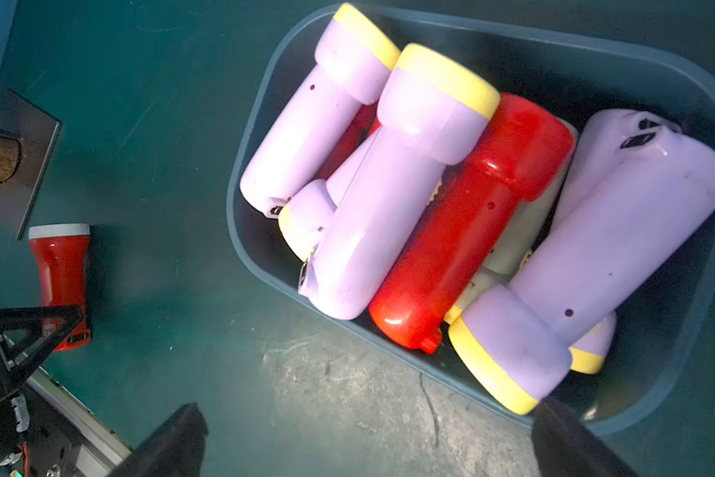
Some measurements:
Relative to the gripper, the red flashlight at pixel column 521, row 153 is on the right.
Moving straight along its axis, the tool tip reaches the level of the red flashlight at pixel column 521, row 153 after 95 millimeters.
